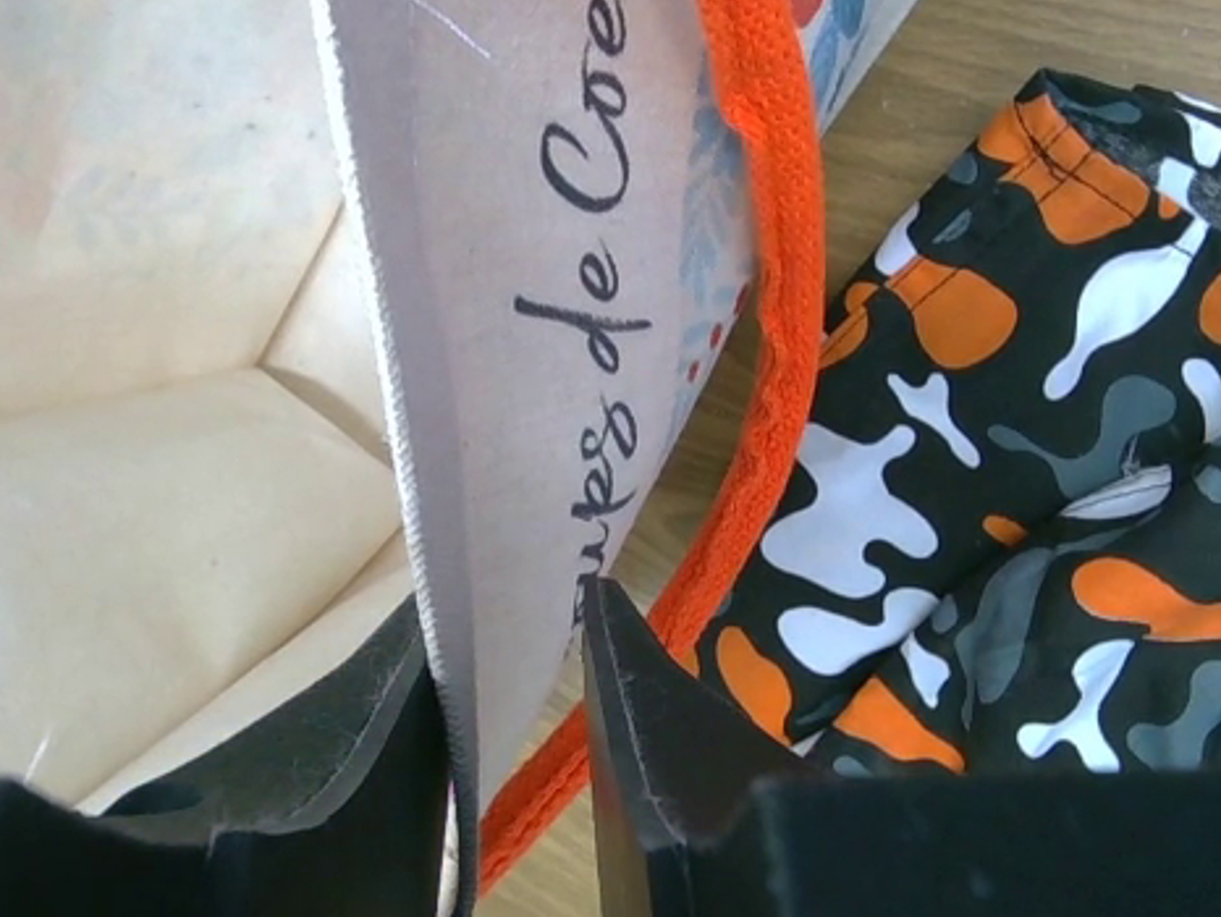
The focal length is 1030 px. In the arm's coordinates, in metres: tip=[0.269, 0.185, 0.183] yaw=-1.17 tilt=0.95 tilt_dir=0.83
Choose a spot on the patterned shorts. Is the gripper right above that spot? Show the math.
Patterned shorts: at (1080, 535)
Spot straight below the gripper: (814, 512)
Error right in the image ≈ 0.066 m
Error up in the image ≈ -0.002 m
Image right, in the arm's axes = (cos(yaw), sin(yaw)) = (cos(-1.17), sin(-1.17)) = (0.390, -0.921)
Image up, in the arm's axes = (-sin(yaw), cos(yaw)) = (0.921, 0.390)
Move = error right × image right + error up × image up = 0.066 × (0.390, -0.921) + (-0.002) × (0.921, 0.390) = (0.024, -0.062) m
Goal = tip + move = (0.269, 0.185) + (0.024, -0.062) = (0.293, 0.123) m
Distance to move = √(0.024² + (-0.062)²) = 0.066 m
Lined up (within 0.02 m)? 0.066 ≥ 0.02, so no
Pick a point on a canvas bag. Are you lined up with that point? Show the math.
Canvas bag: at (61, 451)
Spot straight below the gripper: (814, 512)
Error right in the image ≈ -0.164 m
Error up in the image ≈ 0.020 m
Image right, in the arm's axes = (cos(yaw), sin(yaw)) = (cos(-1.17), sin(-1.17)) = (0.390, -0.921)
Image up, in the arm's axes = (-sin(yaw), cos(yaw)) = (0.921, 0.390)
Move = error right × image right + error up × image up = -0.164 × (0.390, -0.921) + 0.020 × (0.921, 0.390) = (-0.046, 0.159) m
Goal = tip + move = (0.269, 0.185) + (-0.046, 0.159) = (0.223, 0.344) m
Distance to move = √((-0.046)² + 0.159²) = 0.166 m
Lined up (within 0.02 m)? 0.166 ≥ 0.02, so no
